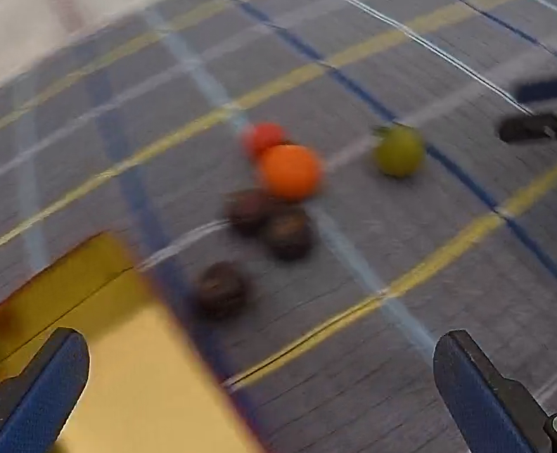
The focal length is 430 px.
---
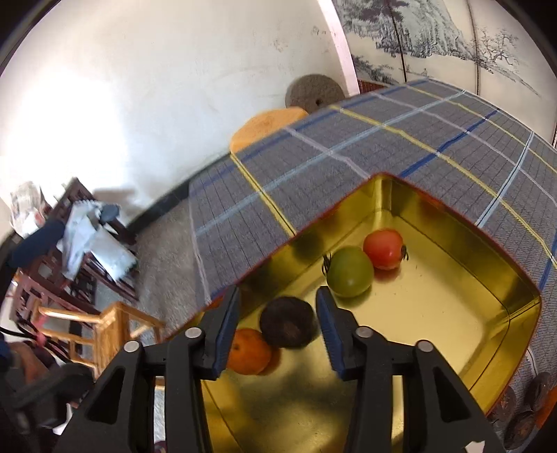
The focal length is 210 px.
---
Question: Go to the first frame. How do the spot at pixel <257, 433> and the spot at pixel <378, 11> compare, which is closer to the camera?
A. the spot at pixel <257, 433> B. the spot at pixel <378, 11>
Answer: A

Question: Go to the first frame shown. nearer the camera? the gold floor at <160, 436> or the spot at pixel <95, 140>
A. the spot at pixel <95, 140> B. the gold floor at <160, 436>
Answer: B

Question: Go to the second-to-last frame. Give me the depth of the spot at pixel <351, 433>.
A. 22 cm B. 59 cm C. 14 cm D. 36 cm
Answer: A

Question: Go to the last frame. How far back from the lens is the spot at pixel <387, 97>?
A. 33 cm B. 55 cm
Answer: A

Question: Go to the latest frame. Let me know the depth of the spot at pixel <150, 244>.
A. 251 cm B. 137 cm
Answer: B

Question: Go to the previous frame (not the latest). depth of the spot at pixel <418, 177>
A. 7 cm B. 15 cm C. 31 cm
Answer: C

